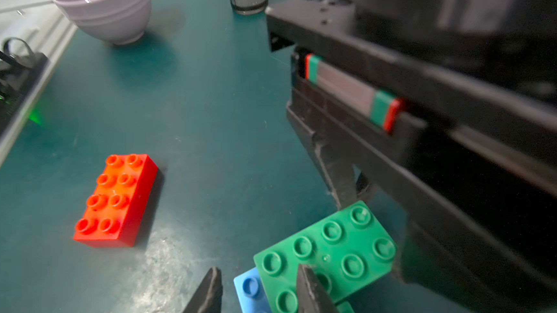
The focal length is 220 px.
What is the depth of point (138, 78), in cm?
26.3
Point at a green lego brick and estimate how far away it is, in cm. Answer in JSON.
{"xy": [348, 248], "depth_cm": 11.0}
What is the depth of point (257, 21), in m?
0.315
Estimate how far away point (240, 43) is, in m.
0.287
